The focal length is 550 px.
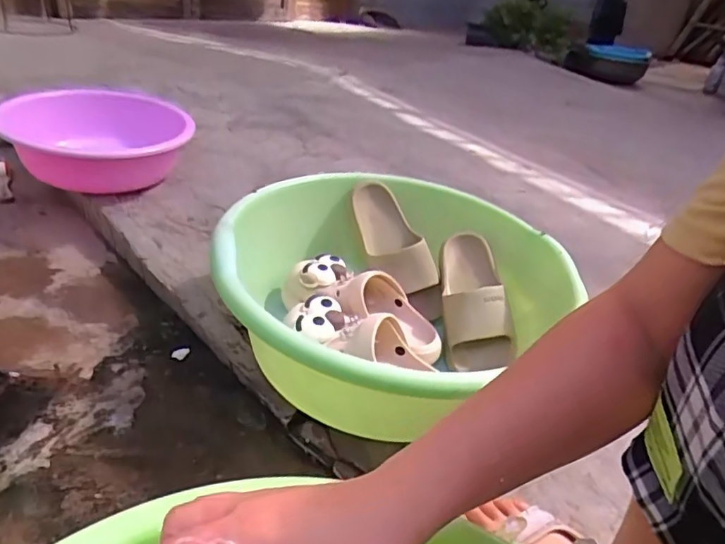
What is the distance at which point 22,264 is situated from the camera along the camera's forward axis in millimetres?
1092

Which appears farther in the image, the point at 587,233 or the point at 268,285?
the point at 587,233

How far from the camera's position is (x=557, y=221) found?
4.233 feet

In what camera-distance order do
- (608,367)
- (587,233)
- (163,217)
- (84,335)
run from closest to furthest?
(608,367) < (84,335) < (163,217) < (587,233)

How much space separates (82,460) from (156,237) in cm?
53.4

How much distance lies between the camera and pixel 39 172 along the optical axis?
123.0cm

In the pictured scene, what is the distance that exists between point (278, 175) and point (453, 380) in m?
1.054

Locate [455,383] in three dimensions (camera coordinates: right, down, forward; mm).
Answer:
(89, 106, 525)

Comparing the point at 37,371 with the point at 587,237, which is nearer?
the point at 37,371

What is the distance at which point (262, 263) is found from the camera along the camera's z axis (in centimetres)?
83.4

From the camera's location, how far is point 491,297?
0.759 meters

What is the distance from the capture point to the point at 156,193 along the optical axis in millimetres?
1221

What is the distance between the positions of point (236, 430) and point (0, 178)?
1.325 metres

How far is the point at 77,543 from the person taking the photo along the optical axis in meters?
0.346

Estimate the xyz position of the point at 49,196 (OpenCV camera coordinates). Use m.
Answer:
(-0.869, -0.209, 1.533)

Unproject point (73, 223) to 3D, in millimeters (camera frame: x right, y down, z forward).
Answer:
(-692, -117, 1322)

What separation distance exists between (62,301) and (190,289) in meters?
0.256

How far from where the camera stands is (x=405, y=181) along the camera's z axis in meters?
1.069

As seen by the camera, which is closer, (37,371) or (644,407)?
(644,407)

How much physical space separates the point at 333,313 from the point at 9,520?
411mm

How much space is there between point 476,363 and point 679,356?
48.2cm

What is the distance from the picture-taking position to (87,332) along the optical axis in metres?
0.877

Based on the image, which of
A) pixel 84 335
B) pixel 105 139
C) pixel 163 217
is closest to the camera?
pixel 84 335
